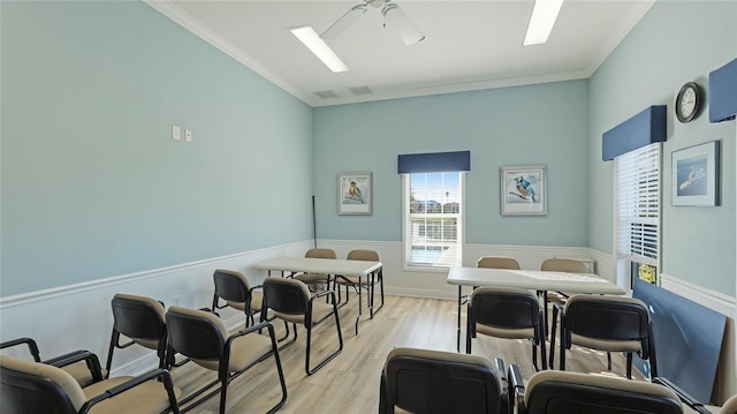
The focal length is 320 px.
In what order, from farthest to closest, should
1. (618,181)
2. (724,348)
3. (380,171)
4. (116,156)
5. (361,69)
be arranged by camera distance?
(380,171)
(361,69)
(618,181)
(116,156)
(724,348)

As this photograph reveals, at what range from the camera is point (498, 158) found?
4867 millimetres

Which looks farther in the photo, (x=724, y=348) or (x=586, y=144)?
(x=586, y=144)

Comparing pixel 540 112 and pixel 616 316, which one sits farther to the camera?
pixel 540 112

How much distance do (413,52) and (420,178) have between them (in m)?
2.00

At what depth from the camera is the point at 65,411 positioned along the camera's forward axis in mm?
1225

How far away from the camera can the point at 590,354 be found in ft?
10.4

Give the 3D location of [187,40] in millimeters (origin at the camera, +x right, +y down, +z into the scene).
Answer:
(-1848, -1690, 3271)

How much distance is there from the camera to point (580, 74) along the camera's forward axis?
4.47 m

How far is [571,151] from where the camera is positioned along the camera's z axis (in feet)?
15.0

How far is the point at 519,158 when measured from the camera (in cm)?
478

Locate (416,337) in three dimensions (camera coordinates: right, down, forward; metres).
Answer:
(0.53, 1.45, 3.59)

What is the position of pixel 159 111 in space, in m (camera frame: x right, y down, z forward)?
(-1.94, -0.89, 2.98)

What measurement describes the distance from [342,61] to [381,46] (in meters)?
0.65

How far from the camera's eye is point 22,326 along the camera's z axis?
2.05 meters

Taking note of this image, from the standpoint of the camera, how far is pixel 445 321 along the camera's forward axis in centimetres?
407

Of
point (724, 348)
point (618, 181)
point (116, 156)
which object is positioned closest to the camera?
point (724, 348)

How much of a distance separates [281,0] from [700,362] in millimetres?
4282

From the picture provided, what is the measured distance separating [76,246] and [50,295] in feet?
1.17

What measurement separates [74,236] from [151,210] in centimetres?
62

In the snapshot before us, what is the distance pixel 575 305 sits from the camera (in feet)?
7.34

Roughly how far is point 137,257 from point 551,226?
16.4ft

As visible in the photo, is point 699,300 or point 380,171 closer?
point 699,300
